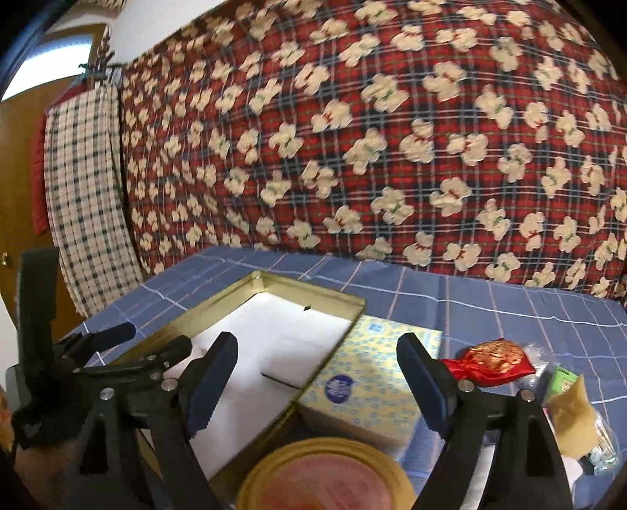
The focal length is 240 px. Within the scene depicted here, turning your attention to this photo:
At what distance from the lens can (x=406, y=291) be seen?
1.259ft

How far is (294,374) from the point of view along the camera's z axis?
246 millimetres

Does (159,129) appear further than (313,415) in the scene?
Yes

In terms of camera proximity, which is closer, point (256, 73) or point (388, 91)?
point (388, 91)

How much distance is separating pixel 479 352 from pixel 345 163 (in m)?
0.36

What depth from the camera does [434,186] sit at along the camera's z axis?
0.36 m

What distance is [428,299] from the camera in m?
0.36

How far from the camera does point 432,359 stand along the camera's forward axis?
85 millimetres

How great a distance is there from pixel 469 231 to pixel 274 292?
0.37 meters

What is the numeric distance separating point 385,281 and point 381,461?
33.1 cm

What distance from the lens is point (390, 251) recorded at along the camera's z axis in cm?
46.4

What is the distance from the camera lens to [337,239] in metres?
0.49

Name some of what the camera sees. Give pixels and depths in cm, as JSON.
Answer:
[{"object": "round gold lid", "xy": [325, 474], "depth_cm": 11.0}, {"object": "yellow-and-blue tissue pack", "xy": [372, 372], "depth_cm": 18.4}, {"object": "red-gold pouch", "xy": [489, 360], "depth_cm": 19.1}]

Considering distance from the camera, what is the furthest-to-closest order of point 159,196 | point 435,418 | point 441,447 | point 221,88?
point 159,196
point 221,88
point 441,447
point 435,418

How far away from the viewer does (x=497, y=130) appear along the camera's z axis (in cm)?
26.6

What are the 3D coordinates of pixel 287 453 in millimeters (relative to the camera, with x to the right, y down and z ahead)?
(-19, 122, 126)

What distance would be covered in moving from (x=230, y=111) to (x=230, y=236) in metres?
0.34

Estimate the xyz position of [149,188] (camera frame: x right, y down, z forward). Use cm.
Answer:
(-62.2, -30.3, 70.3)
